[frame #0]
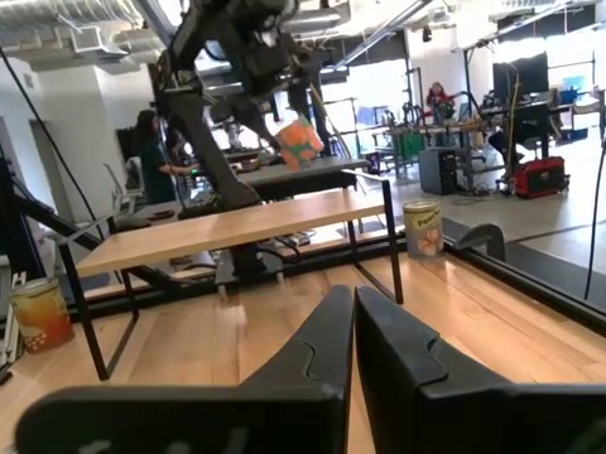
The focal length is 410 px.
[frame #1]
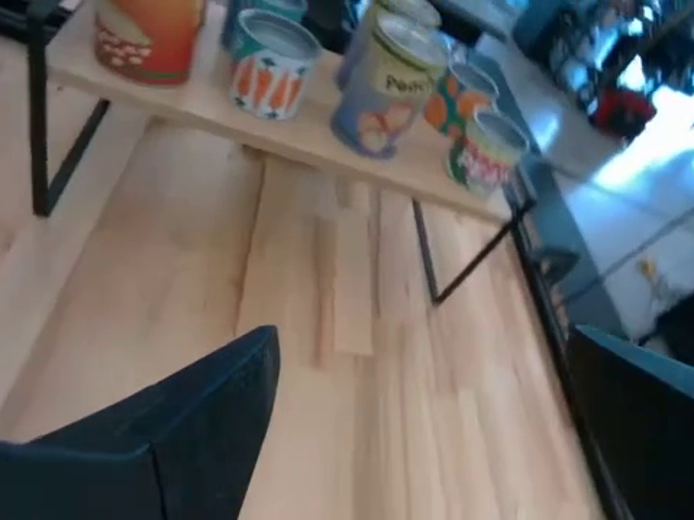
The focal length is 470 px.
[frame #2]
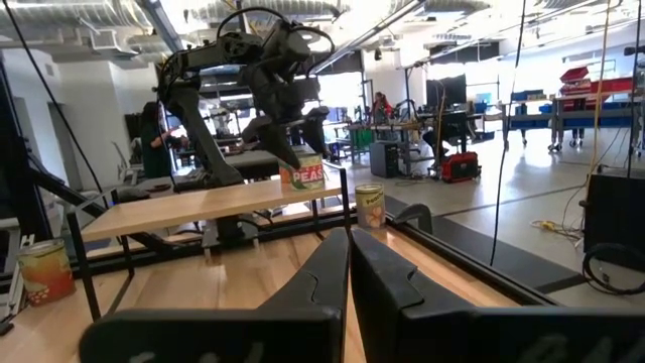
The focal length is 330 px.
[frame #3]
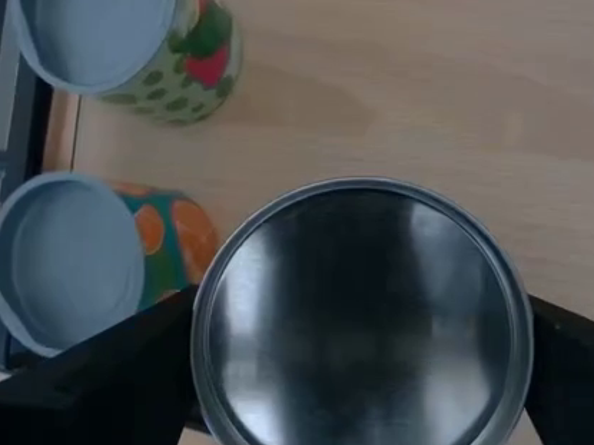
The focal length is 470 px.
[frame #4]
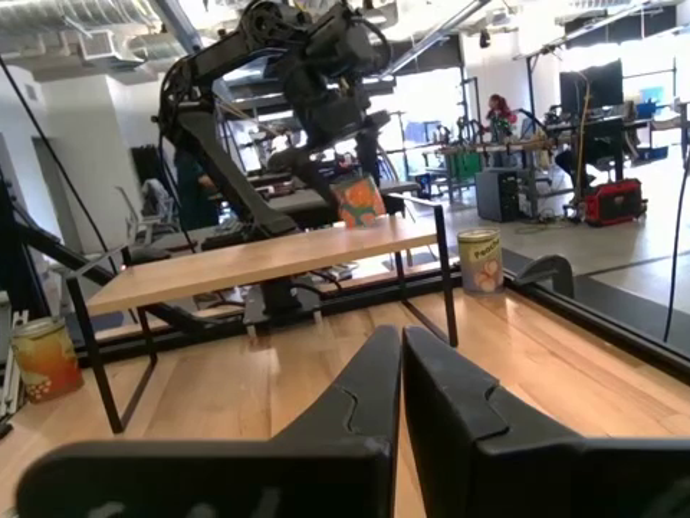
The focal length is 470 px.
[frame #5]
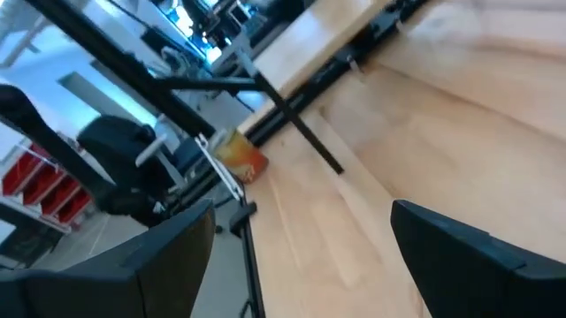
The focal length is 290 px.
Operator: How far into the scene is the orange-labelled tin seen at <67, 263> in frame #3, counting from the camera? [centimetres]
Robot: Approx. 16.4 centimetres.
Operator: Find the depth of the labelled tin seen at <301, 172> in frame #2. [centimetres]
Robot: Approx. 56.0 centimetres.
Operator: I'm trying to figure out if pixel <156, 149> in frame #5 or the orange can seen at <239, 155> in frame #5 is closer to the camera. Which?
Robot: The orange can seen at <239, 155> in frame #5.
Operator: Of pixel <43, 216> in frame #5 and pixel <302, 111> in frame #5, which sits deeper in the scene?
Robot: Pixel <43, 216> in frame #5.
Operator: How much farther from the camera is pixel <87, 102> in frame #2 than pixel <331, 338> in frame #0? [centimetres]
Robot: 445.7 centimetres.
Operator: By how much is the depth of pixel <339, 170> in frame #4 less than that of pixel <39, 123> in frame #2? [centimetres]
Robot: 375.4 centimetres.
